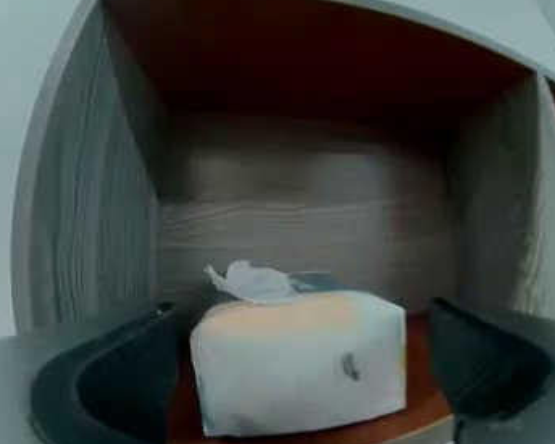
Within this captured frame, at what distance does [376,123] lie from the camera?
0.223 metres

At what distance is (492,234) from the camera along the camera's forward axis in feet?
0.581

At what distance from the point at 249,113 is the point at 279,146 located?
0.138 feet

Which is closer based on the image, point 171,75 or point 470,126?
point 171,75

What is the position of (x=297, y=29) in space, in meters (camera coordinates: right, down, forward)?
(0.009, -0.109, 0.113)

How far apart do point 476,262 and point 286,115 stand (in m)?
0.240

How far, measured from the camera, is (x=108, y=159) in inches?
4.83

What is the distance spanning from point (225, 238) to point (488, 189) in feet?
0.796

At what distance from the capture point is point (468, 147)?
7.54 inches

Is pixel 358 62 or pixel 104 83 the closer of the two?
pixel 104 83

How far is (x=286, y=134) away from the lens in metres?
0.213

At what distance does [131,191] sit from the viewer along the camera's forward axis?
154 millimetres

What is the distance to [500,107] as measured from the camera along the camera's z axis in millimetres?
145

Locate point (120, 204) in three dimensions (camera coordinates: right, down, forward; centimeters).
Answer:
(-9.8, -0.8, 14.1)

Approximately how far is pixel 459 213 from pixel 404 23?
7.98 inches

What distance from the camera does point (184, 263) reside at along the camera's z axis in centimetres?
20.1

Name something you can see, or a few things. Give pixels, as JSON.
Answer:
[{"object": "pack", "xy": [296, 362]}]
